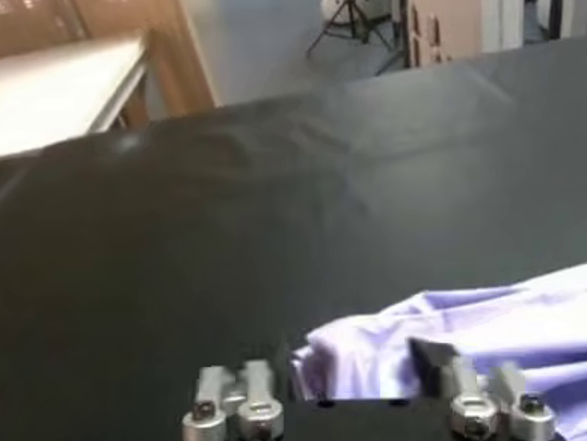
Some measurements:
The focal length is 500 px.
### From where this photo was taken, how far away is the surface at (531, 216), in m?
The surface at (531, 216) sits about 0.334 metres away.

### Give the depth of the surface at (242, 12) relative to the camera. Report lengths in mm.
It's about 4746 millimetres away.

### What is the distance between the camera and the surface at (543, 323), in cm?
24.4 centimetres from the camera.

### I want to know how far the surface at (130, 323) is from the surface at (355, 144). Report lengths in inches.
Best guess: 10.1 inches.

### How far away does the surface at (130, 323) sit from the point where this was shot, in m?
Roughly 0.337 metres from the viewpoint.

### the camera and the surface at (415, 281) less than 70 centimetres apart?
yes

